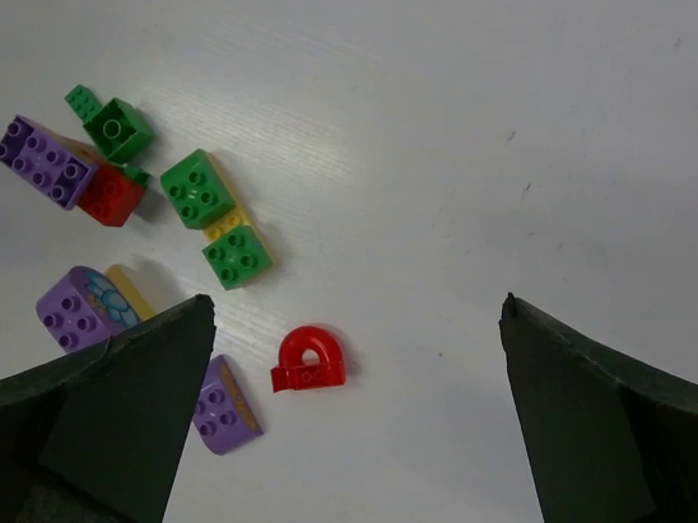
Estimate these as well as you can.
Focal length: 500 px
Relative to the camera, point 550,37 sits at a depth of 32cm.
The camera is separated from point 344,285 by 34cm.
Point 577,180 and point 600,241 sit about 4cm from each other.
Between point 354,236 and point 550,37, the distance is 18cm.
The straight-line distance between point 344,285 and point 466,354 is 9cm.
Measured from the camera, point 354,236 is 34cm away.
